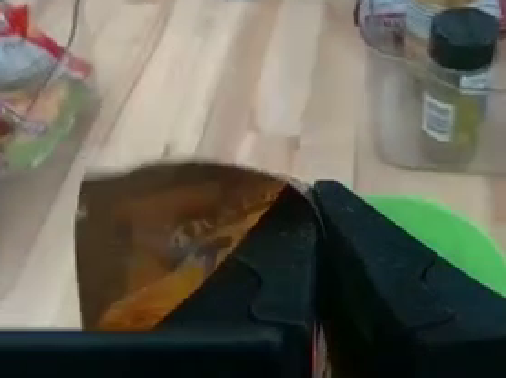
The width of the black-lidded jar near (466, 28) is 39 mm.
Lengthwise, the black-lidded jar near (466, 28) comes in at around 111 mm.
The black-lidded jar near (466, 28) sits 378 mm from the camera.
